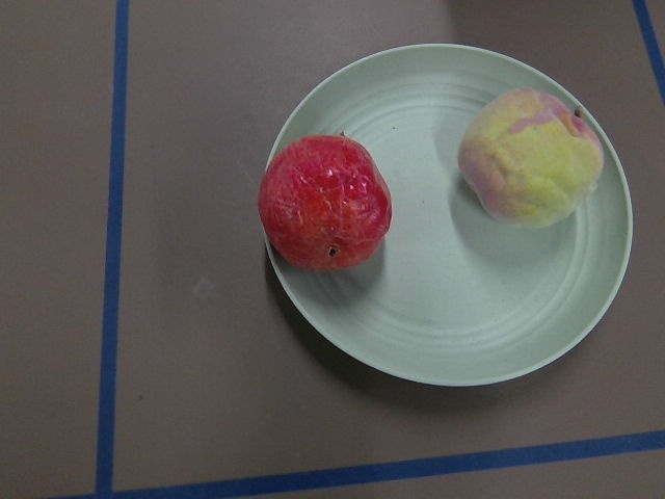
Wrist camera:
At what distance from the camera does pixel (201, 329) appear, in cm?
30.7 centimetres or so.
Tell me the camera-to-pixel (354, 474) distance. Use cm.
Roughly 28.2 centimetres.
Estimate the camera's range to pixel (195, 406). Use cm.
It's 29.4 centimetres away.
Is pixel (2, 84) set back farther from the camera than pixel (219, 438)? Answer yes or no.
Yes
